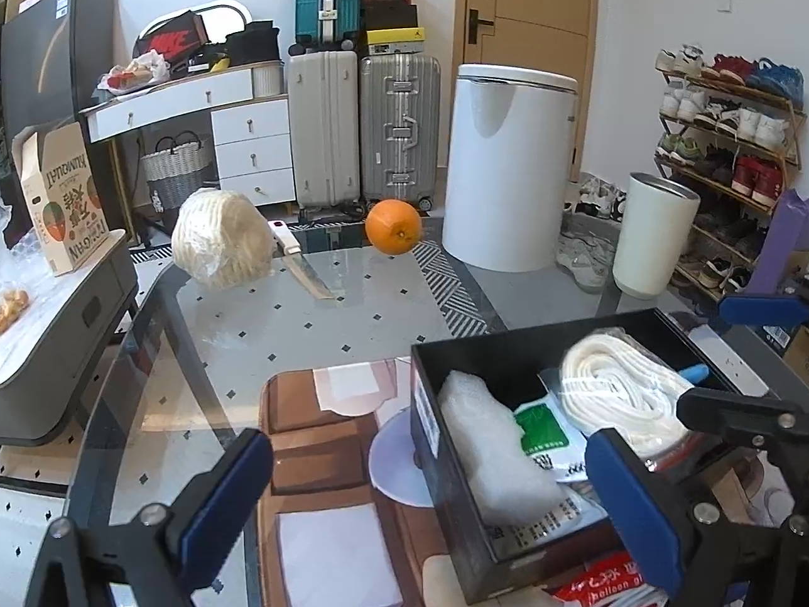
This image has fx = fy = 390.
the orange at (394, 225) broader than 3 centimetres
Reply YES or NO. YES.
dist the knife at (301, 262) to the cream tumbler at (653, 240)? About 39.3 centimetres, straight-line.
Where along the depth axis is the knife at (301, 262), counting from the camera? That's 42.8 centimetres.
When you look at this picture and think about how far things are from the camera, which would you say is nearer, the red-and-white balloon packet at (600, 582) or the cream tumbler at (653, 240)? Pretty sure it's the red-and-white balloon packet.
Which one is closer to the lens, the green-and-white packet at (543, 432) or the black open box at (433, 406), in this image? That would be the black open box.
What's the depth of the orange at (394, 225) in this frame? I'd say 41.1 centimetres.
